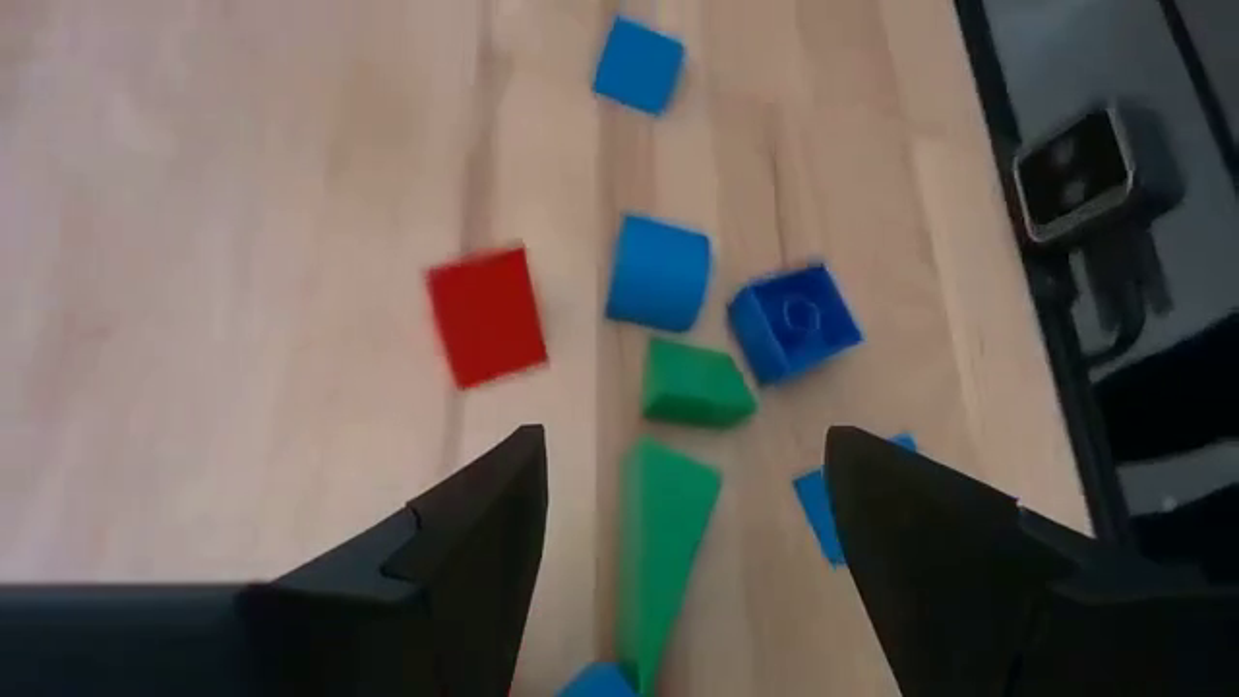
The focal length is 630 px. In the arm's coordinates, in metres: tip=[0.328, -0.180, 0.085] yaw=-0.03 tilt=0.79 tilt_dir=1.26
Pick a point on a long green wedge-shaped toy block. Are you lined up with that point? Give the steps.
Long green wedge-shaped toy block: pixel (672, 484)
Spot straight below the gripper: (580, 532)
Offset right in the picture ≈ 0.020 m
Offset up in the picture ≈ 0.009 m
Picture right, in the arm's axes = (cos(yaw), sin(yaw)) = (cos(-0.03), sin(-0.03)) = (1.000, -0.030)
Picture up, in the arm's axes = (-sin(yaw), cos(yaw)) = (0.030, 1.000)
Move = offset right × picture right + offset up × picture up = 0.020 × (1.000, -0.030) + 0.009 × (0.030, 1.000) = (0.020, 0.008) m
New position = tip + move = (0.328, -0.180) + (0.020, 0.008) = (0.348, -0.172) m
Distance to move = √(0.020² + 0.008²) = 0.022 m
Lined up (within 0.02 m)? 0.022 ≥ 0.02, so no
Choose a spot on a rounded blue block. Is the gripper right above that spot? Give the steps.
Rounded blue block: pixel (661, 272)
Spot straight below the gripper: (580, 532)
Offset right in the picture ≈ 0.021 m
Offset up in the picture ≈ 0.079 m
Picture right, in the arm's axes = (cos(yaw), sin(yaw)) = (cos(-0.03), sin(-0.03)) = (1.000, -0.030)
Picture up, in the arm's axes = (-sin(yaw), cos(yaw)) = (0.030, 1.000)
Move = offset right × picture right + offset up × picture up = 0.021 × (1.000, -0.030) + 0.079 × (0.030, 1.000) = (0.023, 0.078) m
New position = tip + move = (0.328, -0.180) + (0.023, 0.078) = (0.351, -0.102) m
Distance to move = √(0.023² + 0.078²) = 0.081 m
Lined up (within 0.02 m)? 0.081 ≥ 0.02, so no
